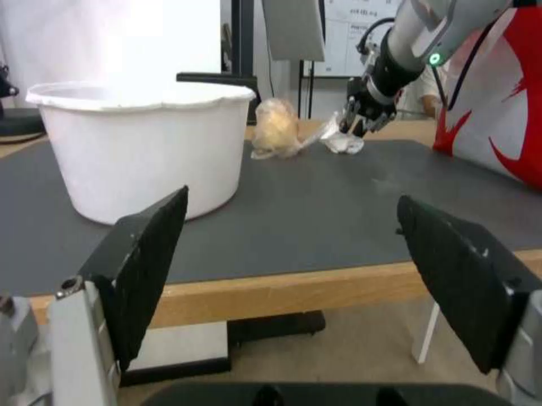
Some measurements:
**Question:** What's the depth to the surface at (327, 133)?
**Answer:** Maybe 20.1in.

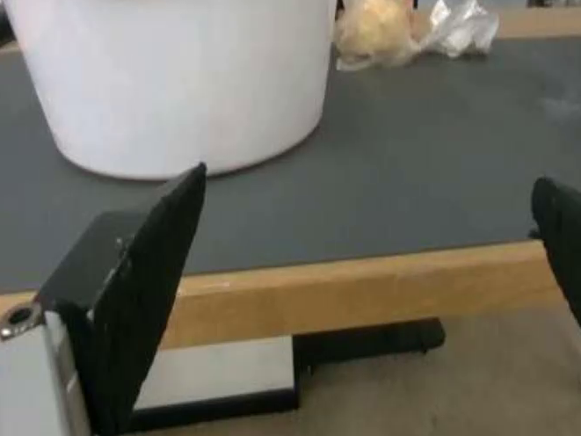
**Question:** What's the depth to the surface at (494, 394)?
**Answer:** Maybe 44.6in.

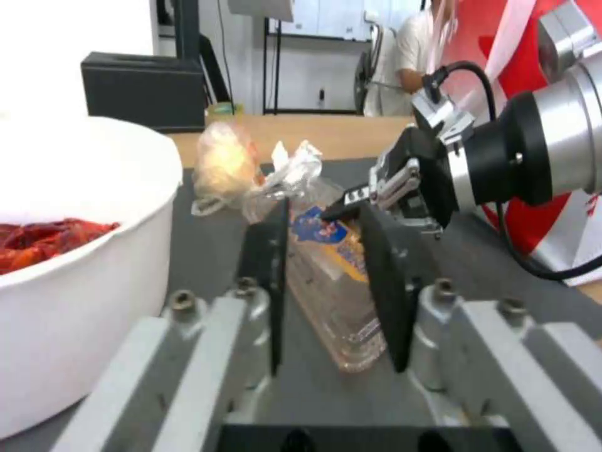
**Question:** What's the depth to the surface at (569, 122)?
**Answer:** Maybe 7.7in.

